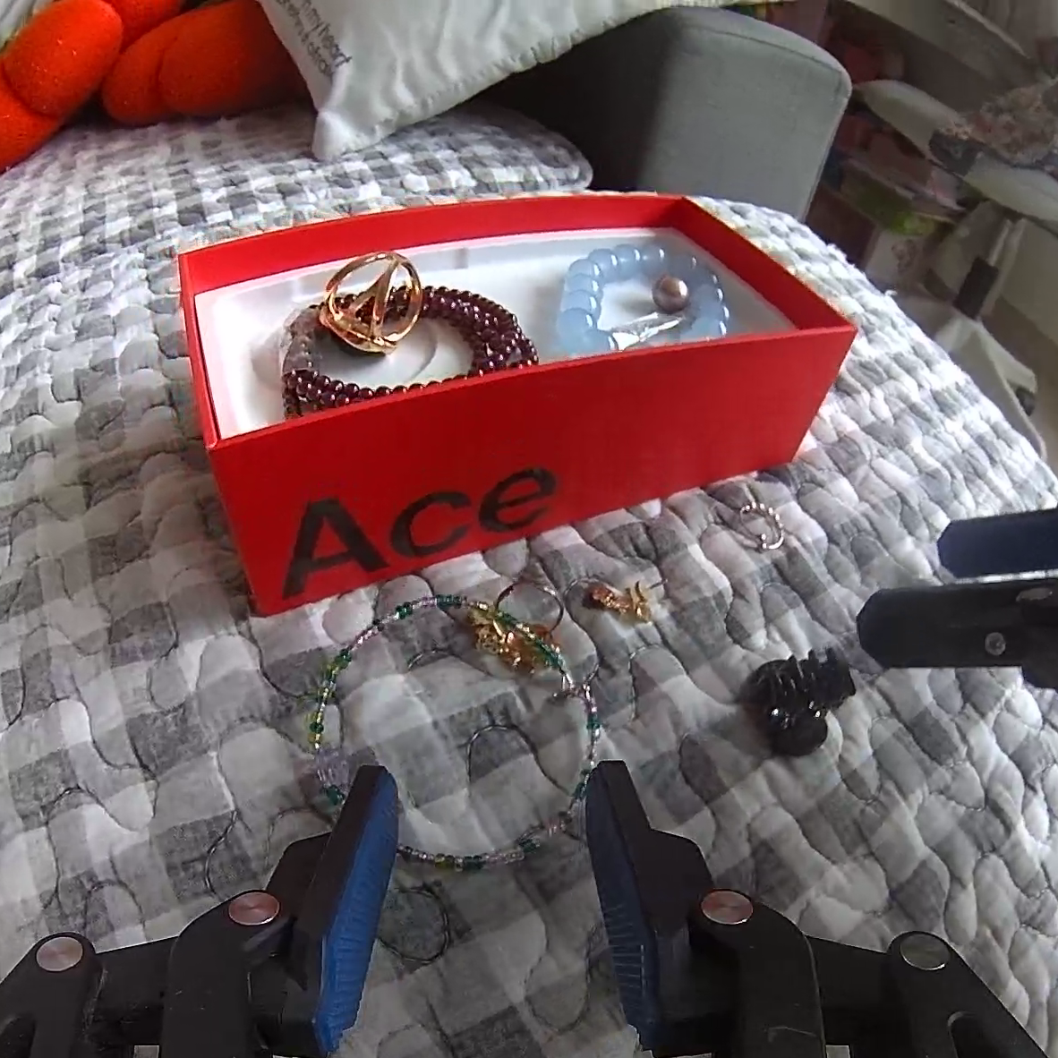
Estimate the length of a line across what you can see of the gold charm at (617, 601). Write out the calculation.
Physical size ≈ 1.6 cm
Edges: (589, 602), (650, 601)
Size in the image = √((650 - 589)² + (602 - 601)²) = 61 px
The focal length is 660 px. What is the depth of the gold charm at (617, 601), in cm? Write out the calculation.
Distance from the camera = focal length × physical size / size in the image = 660 × 1.6 / 61 = 17.3 cm
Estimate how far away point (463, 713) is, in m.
0.148
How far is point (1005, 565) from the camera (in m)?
0.162
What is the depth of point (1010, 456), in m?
0.247
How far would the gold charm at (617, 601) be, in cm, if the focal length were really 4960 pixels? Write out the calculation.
Distance from the camera = focal length × physical size / size in the image = 4960 × 1.6 / 61 = 130.1 cm
